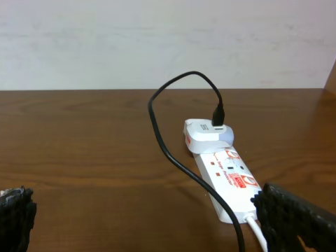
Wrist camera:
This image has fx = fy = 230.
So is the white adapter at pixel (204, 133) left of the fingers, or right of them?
right

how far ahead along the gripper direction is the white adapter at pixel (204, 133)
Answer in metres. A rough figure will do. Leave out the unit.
0.23

